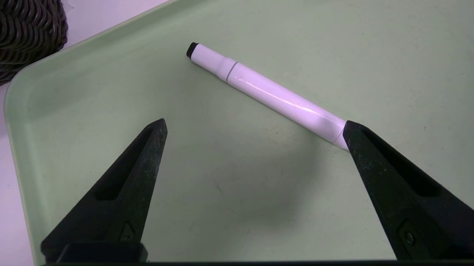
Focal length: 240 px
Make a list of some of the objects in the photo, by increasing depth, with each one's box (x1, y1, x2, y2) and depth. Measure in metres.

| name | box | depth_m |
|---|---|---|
| white marker pen | [187, 42, 348, 150] | 0.150 |
| green plastic tray | [5, 0, 474, 263] | 0.170 |
| brown wicker basket | [0, 0, 68, 85] | 0.174 |

